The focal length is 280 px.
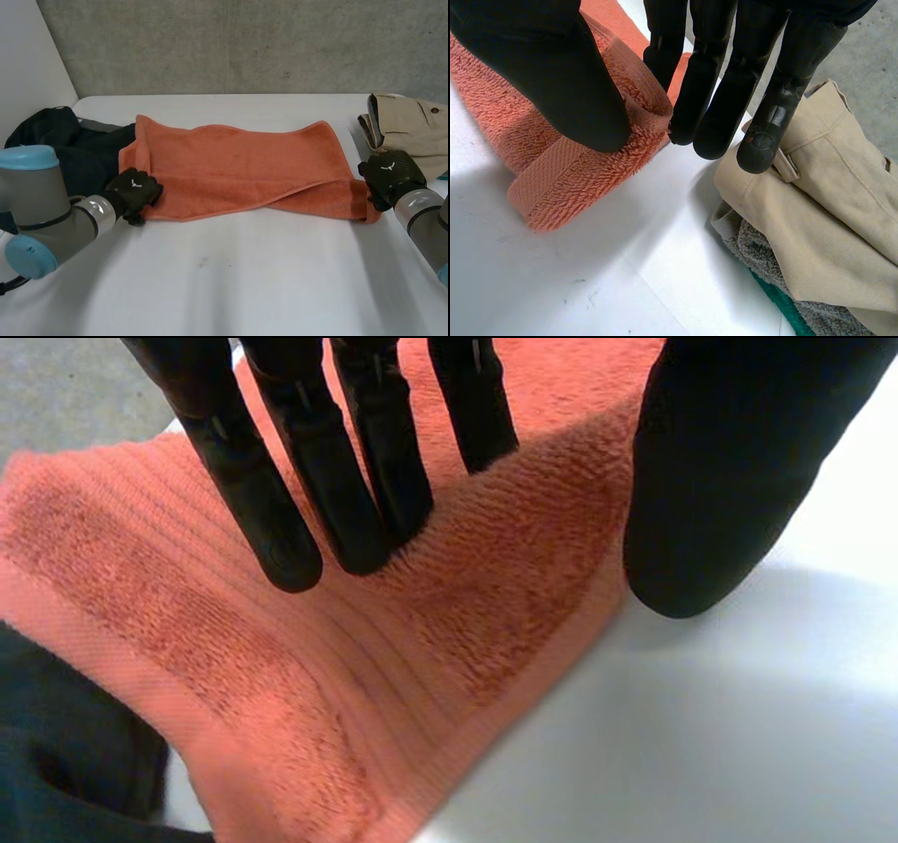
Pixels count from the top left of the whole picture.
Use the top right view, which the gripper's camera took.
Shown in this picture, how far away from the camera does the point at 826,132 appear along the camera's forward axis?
0.186 metres

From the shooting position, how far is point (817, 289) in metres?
0.175

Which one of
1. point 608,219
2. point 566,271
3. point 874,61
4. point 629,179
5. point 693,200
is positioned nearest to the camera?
point 566,271

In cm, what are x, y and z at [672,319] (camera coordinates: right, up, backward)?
(0.0, -10.0, -17.9)

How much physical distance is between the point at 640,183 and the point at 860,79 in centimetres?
53.9

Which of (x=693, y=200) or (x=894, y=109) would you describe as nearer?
(x=693, y=200)

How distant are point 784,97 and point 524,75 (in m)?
0.093

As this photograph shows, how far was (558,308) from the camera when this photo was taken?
0.137 metres

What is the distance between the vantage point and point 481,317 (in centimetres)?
11.5

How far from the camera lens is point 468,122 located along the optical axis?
158 millimetres

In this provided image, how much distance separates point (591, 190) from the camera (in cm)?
12.8

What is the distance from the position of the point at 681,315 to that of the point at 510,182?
0.138 m

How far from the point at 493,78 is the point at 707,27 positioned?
0.127 metres

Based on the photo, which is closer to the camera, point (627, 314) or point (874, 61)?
point (627, 314)

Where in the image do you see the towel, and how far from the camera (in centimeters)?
(569, 175), 12.5 centimeters

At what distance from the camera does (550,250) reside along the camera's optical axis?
0.491 feet

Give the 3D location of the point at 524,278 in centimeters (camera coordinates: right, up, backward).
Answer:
(-7.2, -5.5, -13.4)

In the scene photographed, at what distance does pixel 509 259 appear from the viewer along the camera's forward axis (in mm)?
134
